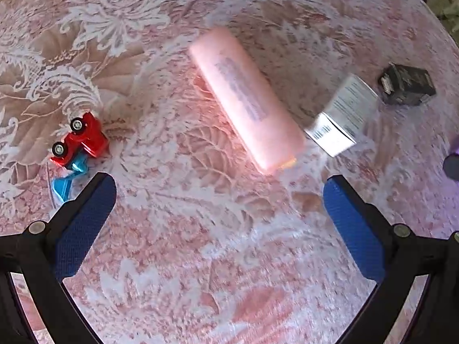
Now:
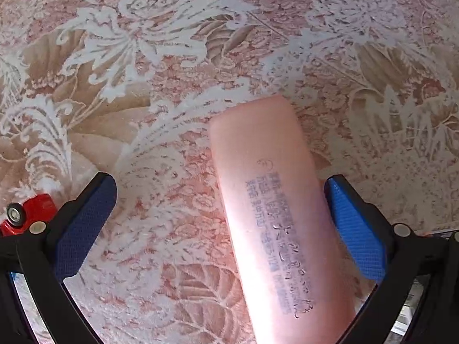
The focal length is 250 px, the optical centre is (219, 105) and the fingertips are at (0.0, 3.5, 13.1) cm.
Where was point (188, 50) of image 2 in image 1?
[158, 20]
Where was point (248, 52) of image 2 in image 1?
[194, 15]
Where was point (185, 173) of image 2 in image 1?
[175, 81]
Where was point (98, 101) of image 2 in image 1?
[109, 58]
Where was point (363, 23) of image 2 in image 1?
out of view
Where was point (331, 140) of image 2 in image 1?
[252, 50]
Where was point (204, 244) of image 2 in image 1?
[196, 115]
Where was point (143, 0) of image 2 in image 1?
out of view
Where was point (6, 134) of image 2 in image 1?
[37, 100]
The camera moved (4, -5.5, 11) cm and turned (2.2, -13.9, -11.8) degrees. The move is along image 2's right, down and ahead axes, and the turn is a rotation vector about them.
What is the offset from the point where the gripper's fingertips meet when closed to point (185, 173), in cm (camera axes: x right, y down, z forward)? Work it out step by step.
Same point in image 1: (175, 81)
Lens distortion: small
Corrected for the turn = (175, 81) rotated by (-2.2, 13.9, 11.8) degrees = (241, 89)
Parallax in y = 89 - 173 = -84 px
Pixels from centre = 89 - 105 = -16 px
Depth = (focal length * move down - pixels from centre * move ahead) / parallax = (250 * (-5.5) - (-16) * 11) / (-84) = (-1375 - (-176)) / (-84) = -1199 / (-84) = 14.3 cm
Right of the camera ≈ -2.0 cm
Down from the camera ≈ 4.1 cm
Offset = (right, down, depth) - fingertips = (-2.0, 4.1, 14.3) - (0.0, 3.5, 13.1) = (-2.0, 0.6, 1.2) cm
Would closing now pinch that exact spot? maybe
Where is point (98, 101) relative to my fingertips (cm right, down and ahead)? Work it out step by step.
Same point in image 1: (109, 58)
Lens distortion: noticeable, but triangulation still works here
Corrected for the turn = (109, 58) rotated by (-2.2, 13.9, 11.8) degrees = (186, 57)
Parallax in x = 186 - 98 = 88 px
Pixels from centre = 186 - 219 = -33 px
Depth = (focal length * move right - pixels from centre * move ahead) / parallax = (250 * 4 - (-33) * 11) / 88 = (1000 - (-363)) / 88 = 1363 / 88 = 15.5 cm
Right of the camera ≈ -8.2 cm
Down from the camera ≈ -0.2 cm
Offset = (right, down, depth) - fingertips = (-8.2, -0.2, 15.5) - (0.0, 3.5, 13.1) = (-8.2, -3.7, 2.4) cm
Would closing now pinch that exact spot? no
